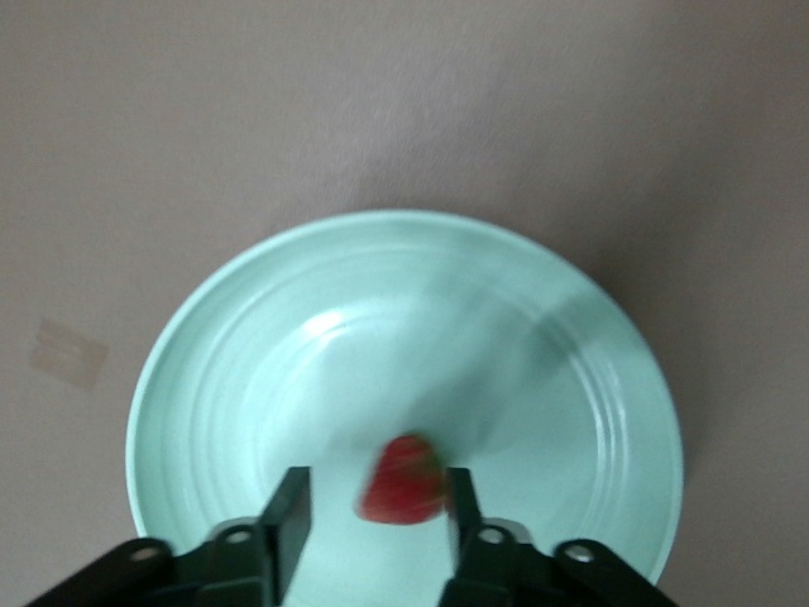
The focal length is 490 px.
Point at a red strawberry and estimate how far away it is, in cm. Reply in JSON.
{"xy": [406, 492], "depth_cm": 17.9}
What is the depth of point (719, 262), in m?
0.176
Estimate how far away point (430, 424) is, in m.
0.188
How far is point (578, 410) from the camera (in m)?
0.180
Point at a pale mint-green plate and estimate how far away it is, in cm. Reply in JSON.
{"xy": [358, 329], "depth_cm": 18.3}
